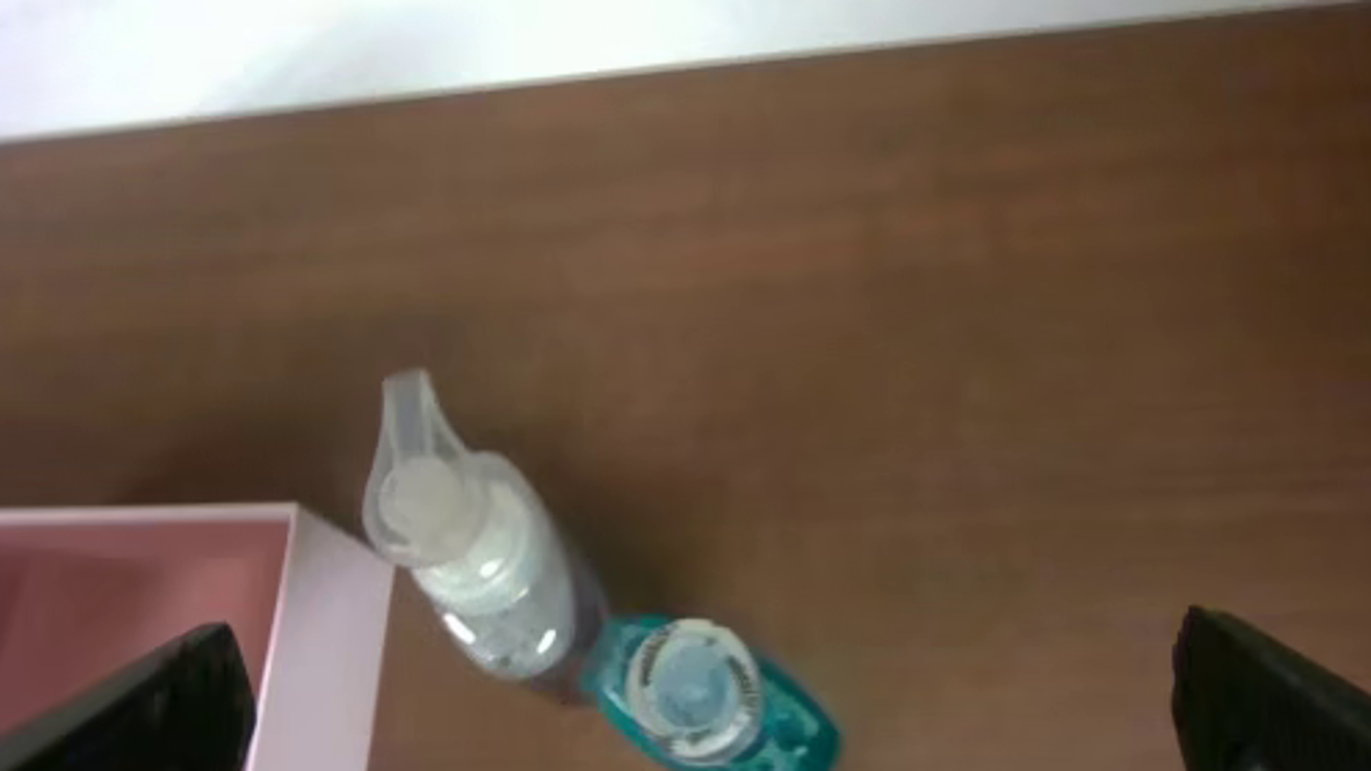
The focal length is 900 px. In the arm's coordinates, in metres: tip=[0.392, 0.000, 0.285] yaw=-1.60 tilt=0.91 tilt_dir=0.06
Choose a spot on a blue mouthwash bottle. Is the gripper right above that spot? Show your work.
Blue mouthwash bottle: pixel (700, 703)
Where the gripper would land: (737, 748)
Error right in the image ≈ -0.008 m
Error up in the image ≈ 0.009 m
Image right, in the arm's axes = (cos(yaw), sin(yaw)) = (cos(-1.60), sin(-1.60)) = (-0.029, -1.000)
Image up, in the arm's axes = (-sin(yaw), cos(yaw)) = (1.000, -0.029)
Move = error right × image right + error up × image up = -0.008 × (-0.029, -1.000) + 0.009 × (1.000, -0.029) = (0.009, 0.008) m
New position = tip + move = (0.392, 0.000) + (0.009, 0.008) = (0.401, 0.008) m
Length of the move = √(0.009² + 0.008²) = 0.012 m
Lined up (within 0.02 m)? 0.012 < 0.02, so yes
